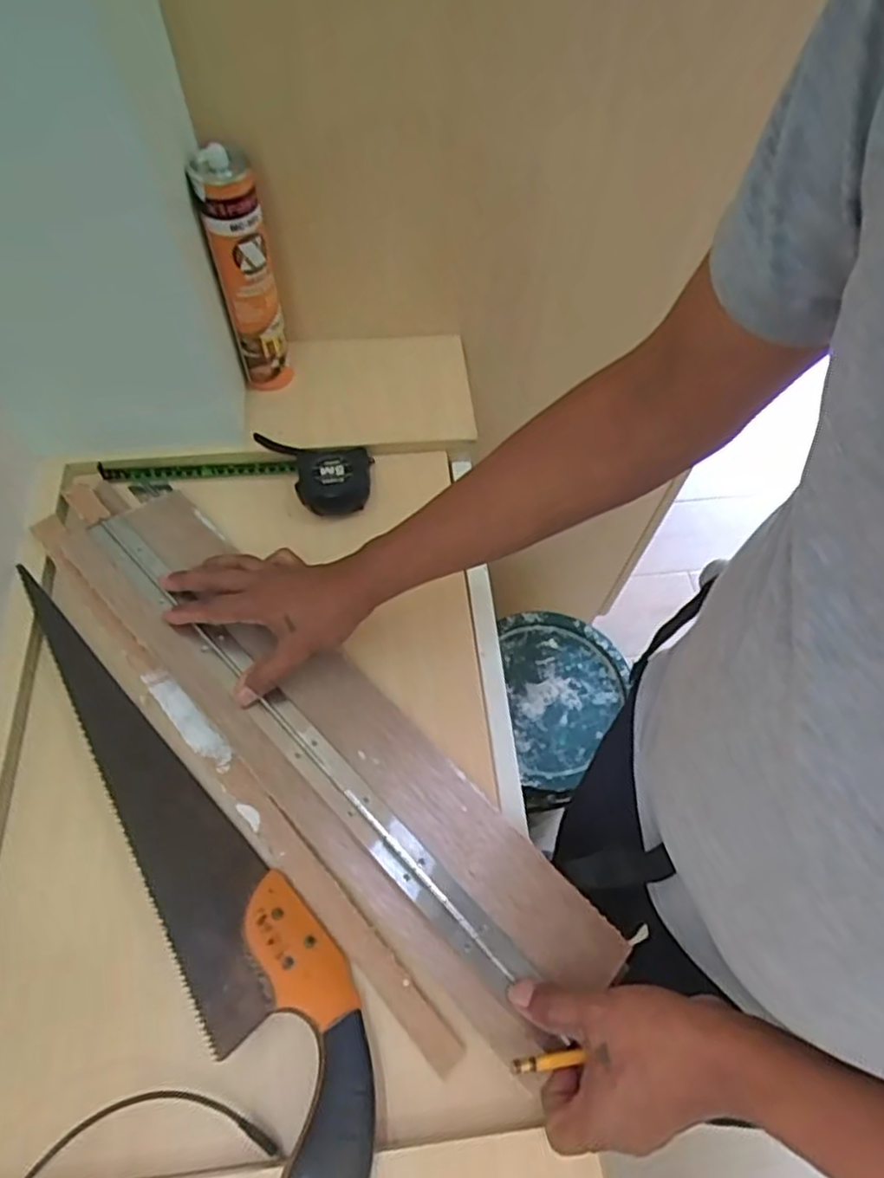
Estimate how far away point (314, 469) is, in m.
0.644
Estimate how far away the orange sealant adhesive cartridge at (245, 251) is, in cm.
61.3
